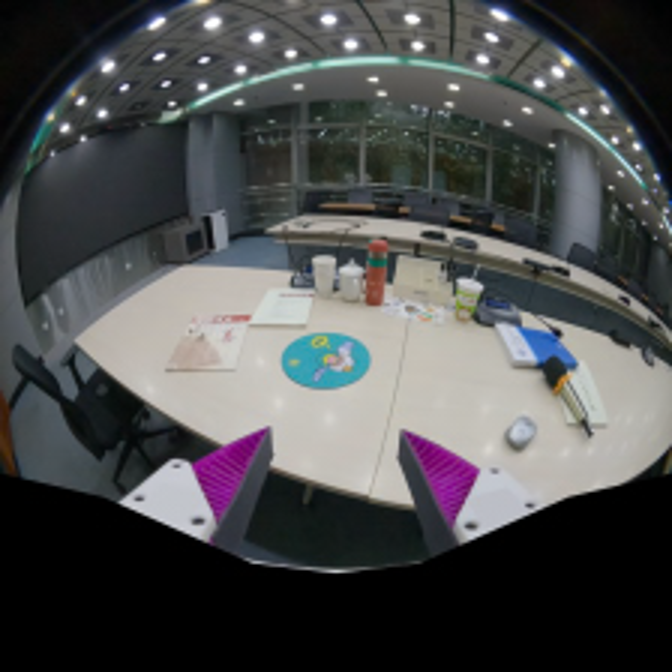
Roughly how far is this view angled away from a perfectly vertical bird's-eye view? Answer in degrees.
56
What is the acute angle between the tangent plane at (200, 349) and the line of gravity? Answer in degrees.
89
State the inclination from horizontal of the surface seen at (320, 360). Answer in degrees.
1
